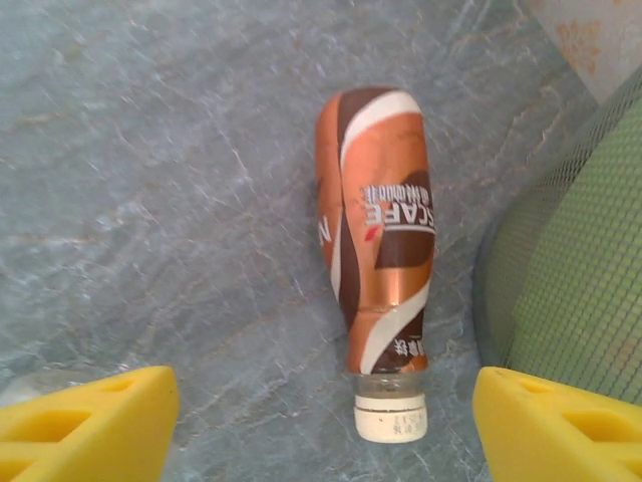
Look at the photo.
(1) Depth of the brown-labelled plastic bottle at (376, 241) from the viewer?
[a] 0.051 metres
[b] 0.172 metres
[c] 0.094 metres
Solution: b
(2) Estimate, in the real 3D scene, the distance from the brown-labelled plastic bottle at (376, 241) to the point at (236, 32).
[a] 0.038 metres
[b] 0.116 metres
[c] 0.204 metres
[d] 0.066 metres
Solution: c
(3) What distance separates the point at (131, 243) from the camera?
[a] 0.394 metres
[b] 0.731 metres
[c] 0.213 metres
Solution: c
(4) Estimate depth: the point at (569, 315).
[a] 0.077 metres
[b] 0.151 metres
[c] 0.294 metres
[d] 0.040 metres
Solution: b
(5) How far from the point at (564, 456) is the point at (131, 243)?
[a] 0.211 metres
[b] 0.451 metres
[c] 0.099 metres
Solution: a
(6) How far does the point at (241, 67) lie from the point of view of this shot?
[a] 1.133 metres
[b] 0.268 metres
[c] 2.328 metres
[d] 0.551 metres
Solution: b
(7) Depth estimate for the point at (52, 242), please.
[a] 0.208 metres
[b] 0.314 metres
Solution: a
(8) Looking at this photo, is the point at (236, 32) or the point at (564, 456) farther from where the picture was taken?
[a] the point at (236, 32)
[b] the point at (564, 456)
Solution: a
